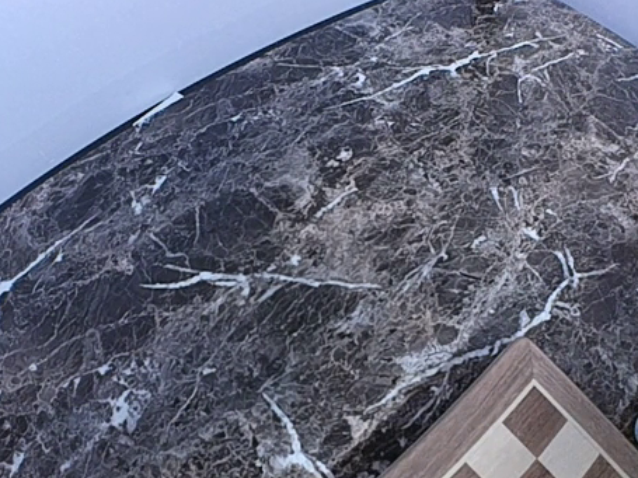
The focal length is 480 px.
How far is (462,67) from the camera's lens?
469mm

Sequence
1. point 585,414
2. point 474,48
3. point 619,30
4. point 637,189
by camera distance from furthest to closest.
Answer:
point 619,30
point 474,48
point 637,189
point 585,414

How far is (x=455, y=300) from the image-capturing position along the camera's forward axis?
1.055ft

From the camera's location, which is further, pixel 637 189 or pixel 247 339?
pixel 637 189

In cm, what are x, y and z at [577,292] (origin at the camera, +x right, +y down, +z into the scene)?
(19.2, 3.7, 32.2)

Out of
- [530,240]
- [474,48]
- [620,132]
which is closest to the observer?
[530,240]

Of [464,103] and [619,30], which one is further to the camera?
[619,30]

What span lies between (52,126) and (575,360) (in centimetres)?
48.4

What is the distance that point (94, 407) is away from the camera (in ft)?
0.931

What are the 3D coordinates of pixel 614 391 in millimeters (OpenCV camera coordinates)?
(205, 100, 277)

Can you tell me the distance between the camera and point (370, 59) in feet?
1.568

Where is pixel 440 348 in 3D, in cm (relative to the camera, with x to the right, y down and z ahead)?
(8.0, 7.0, 30.3)

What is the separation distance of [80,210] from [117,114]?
0.123 metres

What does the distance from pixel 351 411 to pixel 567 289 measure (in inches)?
7.18

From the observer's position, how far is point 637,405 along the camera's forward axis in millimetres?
270

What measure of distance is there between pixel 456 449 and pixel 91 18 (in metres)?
0.435

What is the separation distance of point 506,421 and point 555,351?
8.3 cm

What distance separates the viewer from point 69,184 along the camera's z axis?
0.397m

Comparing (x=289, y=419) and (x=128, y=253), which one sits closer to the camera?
(x=289, y=419)

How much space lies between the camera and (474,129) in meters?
0.415

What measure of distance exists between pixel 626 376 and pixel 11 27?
545 millimetres

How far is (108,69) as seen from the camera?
0.411 m

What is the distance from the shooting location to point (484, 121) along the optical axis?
0.423 metres
